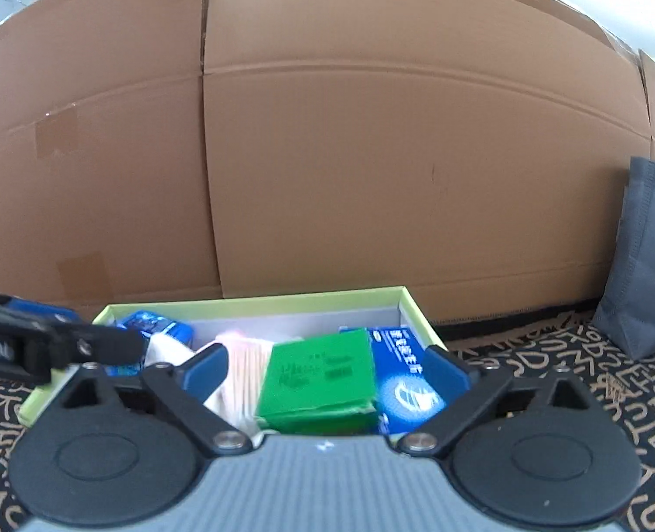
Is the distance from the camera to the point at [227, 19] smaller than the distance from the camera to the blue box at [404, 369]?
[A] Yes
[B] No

B

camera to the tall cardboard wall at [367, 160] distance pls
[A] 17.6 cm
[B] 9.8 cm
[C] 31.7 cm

C

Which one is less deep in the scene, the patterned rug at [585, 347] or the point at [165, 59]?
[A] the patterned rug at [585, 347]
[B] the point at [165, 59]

B

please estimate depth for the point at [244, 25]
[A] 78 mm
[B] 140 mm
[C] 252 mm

C

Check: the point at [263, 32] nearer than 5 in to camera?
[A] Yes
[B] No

B

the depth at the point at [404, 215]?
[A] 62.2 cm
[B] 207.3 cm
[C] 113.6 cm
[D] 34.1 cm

D

